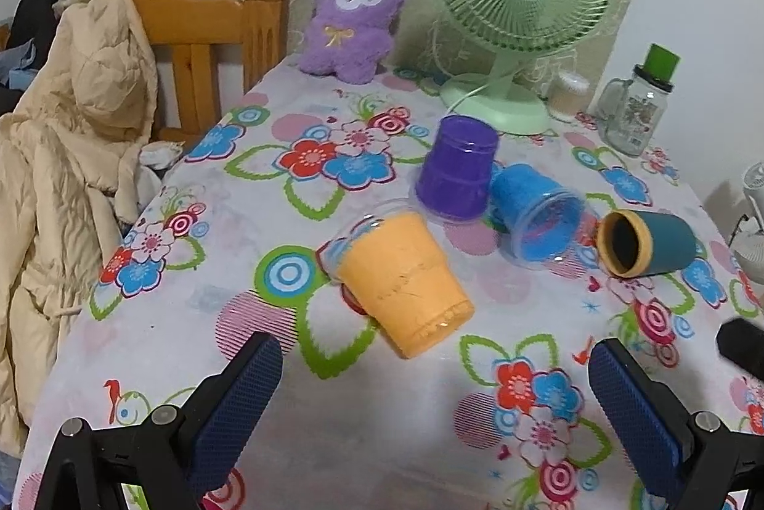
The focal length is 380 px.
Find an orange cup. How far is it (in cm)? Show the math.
Position in the image: (402, 283)
Endpoints: (366, 314), (445, 255)
Size in pixels = √((445 − 366)² + (314 − 255)²) = 99 px
True size ≈ 6.1 cm
Distance = focal length × true size / size in pixels = 380 × 6.1 / 99 = 23.4 cm
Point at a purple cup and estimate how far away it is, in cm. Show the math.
Position in the image: (456, 171)
Endpoints: (442, 218), (480, 120)
Size in pixels = √((480 − 442)² + (218 − 120)²) = 105 px
True size ≈ 9.3 cm
Distance = focal length × true size / size in pixels = 380 × 9.3 / 105 = 33.7 cm
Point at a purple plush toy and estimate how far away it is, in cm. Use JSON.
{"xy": [352, 20], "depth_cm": 47.0}
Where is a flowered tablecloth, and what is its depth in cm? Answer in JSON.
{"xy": [330, 414], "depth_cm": 19.9}
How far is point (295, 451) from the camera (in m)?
0.176
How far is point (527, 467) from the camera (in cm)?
19.4
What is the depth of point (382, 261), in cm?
21.7
